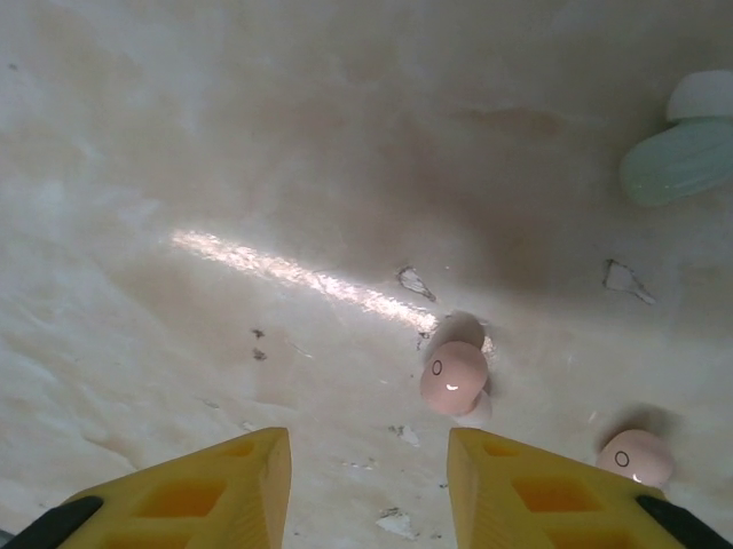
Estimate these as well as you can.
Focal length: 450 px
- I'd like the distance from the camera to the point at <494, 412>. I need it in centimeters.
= 13
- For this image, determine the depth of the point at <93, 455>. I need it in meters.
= 0.18
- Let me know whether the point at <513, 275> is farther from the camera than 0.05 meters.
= yes
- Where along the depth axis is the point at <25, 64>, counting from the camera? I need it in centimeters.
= 12
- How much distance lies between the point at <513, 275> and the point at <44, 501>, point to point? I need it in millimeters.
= 222
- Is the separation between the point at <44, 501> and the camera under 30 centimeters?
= yes
